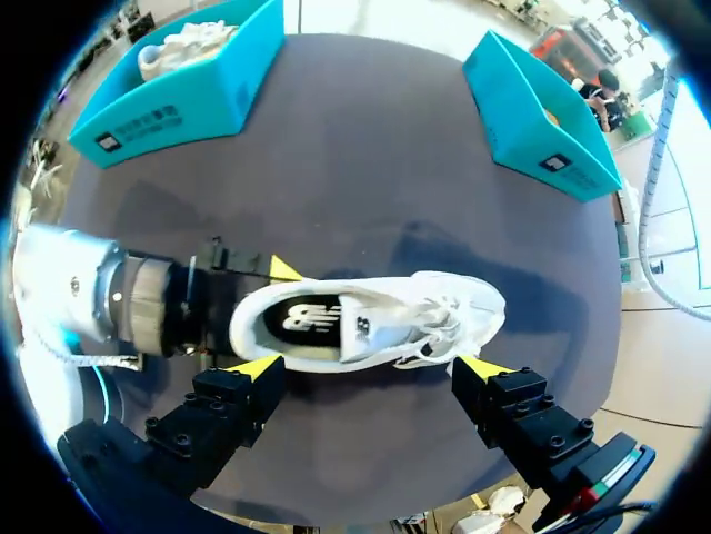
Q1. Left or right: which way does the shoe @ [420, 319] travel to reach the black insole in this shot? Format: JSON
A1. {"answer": "left"}

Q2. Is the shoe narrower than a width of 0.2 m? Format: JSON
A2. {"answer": true}

